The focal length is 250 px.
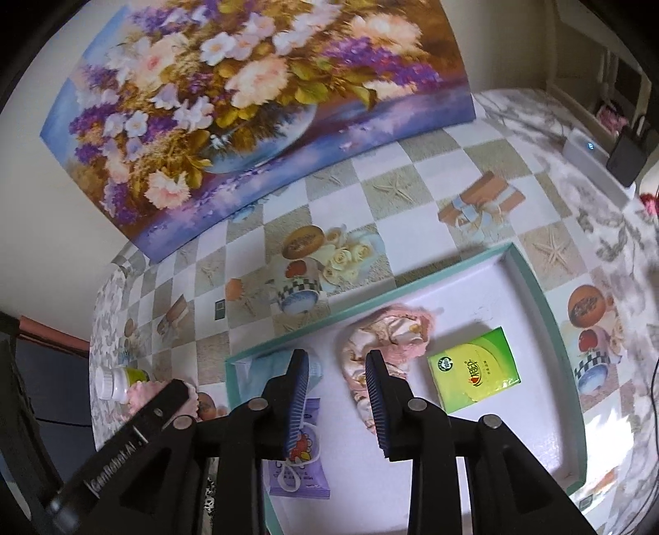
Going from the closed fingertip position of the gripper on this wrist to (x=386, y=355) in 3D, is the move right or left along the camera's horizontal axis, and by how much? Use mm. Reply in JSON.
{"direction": "right", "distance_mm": 38}

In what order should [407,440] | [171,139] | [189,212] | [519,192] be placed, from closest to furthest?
[407,440] < [519,192] < [171,139] < [189,212]

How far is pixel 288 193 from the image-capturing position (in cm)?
31.6

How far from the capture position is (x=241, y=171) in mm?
296

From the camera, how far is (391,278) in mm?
229

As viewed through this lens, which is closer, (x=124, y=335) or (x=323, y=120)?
(x=323, y=120)

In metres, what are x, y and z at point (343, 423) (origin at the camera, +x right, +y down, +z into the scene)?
(0.008, 0.118, 0.202)

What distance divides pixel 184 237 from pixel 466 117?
467mm

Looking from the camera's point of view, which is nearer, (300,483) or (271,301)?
(300,483)

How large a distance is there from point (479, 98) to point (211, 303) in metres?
0.500

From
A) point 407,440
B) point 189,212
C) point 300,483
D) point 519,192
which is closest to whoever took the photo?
point 407,440

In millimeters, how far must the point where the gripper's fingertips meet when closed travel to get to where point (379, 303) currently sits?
86

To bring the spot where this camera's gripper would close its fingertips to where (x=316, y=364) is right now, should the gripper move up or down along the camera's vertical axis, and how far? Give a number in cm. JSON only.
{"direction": "down", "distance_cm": 3.3}

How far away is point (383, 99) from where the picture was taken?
0.233 m

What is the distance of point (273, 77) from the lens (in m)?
0.203

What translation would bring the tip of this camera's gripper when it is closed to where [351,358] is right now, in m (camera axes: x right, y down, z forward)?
(0.013, 0.019, 0.069)

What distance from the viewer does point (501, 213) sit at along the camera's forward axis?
0.668 ft

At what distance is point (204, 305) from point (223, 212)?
0.141 metres

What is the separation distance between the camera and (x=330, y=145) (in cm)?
28.0

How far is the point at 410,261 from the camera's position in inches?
8.91

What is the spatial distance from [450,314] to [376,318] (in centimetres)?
6.5

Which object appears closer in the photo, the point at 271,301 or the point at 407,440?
the point at 407,440

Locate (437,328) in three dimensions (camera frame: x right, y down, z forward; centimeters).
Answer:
(8.7, 3.2, 19.8)

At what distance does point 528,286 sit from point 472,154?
0.552 ft

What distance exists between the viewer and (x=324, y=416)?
0.210 m

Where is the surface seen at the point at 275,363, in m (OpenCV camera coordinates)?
(-0.053, 0.066, 0.216)

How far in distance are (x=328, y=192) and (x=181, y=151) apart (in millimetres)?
211
